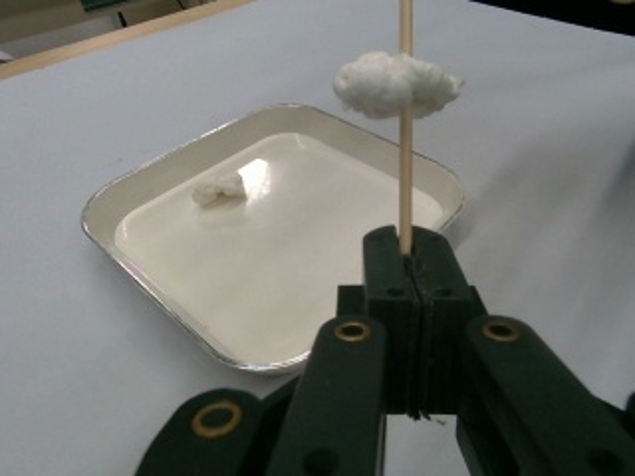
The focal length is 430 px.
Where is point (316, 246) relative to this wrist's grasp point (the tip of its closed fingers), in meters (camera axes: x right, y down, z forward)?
(-0.020, -0.003, 0.103)

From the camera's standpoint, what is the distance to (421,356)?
77mm

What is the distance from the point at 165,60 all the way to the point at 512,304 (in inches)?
13.84

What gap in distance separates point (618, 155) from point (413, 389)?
0.26m

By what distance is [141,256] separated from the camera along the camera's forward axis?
0.716 feet

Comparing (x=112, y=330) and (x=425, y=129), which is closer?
(x=112, y=330)

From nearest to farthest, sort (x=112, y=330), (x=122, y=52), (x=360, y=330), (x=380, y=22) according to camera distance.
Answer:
(x=360, y=330), (x=112, y=330), (x=122, y=52), (x=380, y=22)

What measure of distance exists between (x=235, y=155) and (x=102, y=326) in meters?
0.13

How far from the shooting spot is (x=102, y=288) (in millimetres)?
208

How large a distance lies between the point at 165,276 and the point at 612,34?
1.525ft

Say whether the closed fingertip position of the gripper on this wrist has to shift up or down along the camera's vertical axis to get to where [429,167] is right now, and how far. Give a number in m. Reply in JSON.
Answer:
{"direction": "up", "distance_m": 0.046}

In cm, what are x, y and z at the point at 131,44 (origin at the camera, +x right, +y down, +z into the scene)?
(-17.2, -18.1, 41.8)

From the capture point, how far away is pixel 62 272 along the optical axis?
0.22 m

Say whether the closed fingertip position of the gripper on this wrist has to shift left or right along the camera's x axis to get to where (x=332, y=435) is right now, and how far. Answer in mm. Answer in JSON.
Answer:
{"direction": "left", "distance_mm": 19}

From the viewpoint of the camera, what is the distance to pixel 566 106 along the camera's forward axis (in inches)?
12.00

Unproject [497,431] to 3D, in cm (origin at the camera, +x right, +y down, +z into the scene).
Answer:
(2.7, 2.9, 6.1)

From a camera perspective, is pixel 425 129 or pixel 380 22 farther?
pixel 380 22

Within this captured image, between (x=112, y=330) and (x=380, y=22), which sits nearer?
(x=112, y=330)

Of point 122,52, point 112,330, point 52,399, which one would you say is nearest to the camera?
point 52,399

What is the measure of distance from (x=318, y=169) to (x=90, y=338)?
14.5 centimetres

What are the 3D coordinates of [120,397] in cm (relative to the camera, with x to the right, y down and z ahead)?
(-7.4, 6.0, 16.8)

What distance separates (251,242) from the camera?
22.0 centimetres

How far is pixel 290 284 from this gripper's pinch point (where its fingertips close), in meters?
0.09

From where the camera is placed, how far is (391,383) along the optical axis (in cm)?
7.7

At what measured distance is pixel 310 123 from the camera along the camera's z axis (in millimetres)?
281

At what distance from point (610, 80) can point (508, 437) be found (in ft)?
1.26

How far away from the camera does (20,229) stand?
0.24 metres
